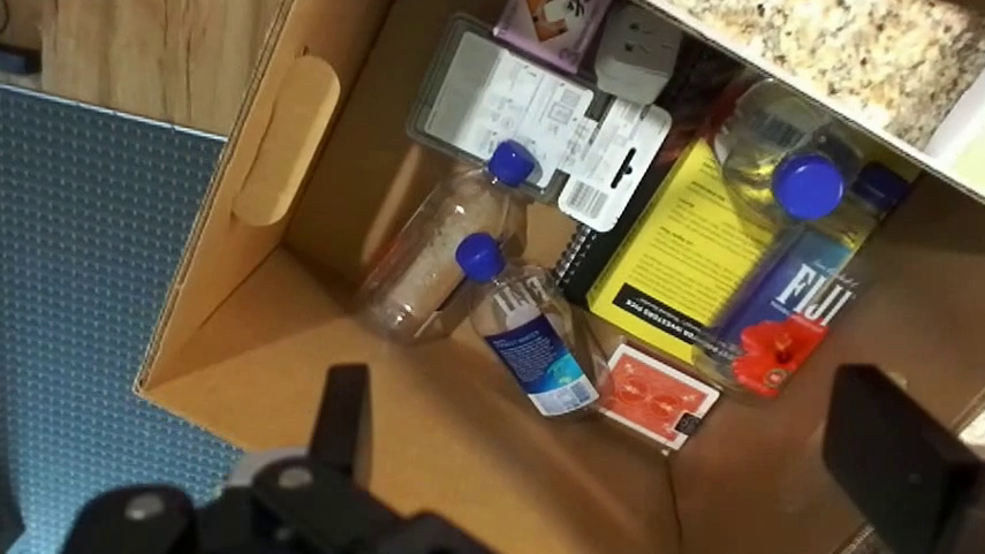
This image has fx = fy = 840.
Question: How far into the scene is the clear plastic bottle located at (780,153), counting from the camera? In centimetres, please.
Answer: 45.3 centimeters

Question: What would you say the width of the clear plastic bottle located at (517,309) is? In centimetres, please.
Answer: 7.0 centimeters

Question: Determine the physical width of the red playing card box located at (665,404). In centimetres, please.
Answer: 8.4 centimeters

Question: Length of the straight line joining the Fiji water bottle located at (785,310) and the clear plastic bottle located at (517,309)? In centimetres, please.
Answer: 18.8 centimeters

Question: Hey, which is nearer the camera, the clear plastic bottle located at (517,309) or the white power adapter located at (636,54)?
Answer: the white power adapter

